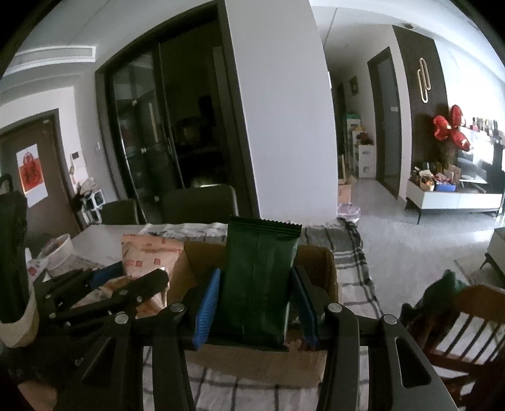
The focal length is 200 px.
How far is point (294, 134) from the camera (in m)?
1.180
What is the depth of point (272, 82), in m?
1.035
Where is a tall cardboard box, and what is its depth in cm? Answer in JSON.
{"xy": [297, 368], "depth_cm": 15.8}
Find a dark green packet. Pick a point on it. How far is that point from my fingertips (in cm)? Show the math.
Where the fingertips would meet: at (257, 271), depth ~ 12.9 cm
Dark green packet: at (253, 306), depth ~ 10.2 cm
Forward = object depth - fingertip depth = 10.2 - 12.9 = -2.7 cm
Right of the fingertips ~ -0.2 cm
Down from the fingertips ~ 1.3 cm
Straight-line distance = sqrt(forward**2 + right**2 + down**2) = sqrt((-2.7)**2 + (-0.2)**2 + 1.3**2) = 3.0 cm
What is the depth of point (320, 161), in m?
1.231
